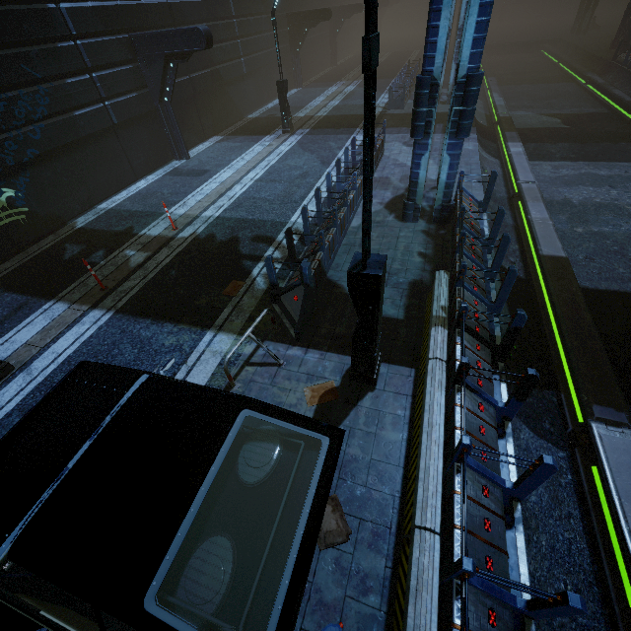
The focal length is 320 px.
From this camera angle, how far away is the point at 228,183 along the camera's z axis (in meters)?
13.5

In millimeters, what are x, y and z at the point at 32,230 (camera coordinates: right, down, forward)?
(-9960, -2997, 11086)

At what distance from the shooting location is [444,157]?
824cm

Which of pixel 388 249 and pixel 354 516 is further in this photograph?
pixel 388 249

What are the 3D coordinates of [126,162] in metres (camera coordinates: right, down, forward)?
(-8.46, -6.87, 14.13)

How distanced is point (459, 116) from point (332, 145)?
31.4 feet

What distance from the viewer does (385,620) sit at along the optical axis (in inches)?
141

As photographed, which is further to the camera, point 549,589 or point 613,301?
point 613,301

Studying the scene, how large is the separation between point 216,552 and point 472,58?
377 inches

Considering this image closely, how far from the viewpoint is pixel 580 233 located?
10469 mm

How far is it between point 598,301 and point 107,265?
45.5 ft

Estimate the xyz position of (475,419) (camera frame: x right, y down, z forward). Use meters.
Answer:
(2.32, 1.51, 4.57)

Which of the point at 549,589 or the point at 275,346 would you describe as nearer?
the point at 549,589

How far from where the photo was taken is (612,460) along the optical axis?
4871 millimetres

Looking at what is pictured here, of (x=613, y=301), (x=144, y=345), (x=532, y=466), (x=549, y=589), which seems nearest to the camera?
(x=532, y=466)

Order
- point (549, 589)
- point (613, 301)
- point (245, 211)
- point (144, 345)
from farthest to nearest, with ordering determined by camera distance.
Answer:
point (245, 211) → point (613, 301) → point (144, 345) → point (549, 589)

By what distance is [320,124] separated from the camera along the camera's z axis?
18.9 m

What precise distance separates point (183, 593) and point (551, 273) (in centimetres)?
959

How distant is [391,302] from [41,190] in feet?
42.0

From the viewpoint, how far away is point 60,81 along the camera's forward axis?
437 inches

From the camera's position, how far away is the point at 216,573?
8.12 feet

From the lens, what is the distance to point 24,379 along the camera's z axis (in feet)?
21.9

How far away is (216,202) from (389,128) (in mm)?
10846
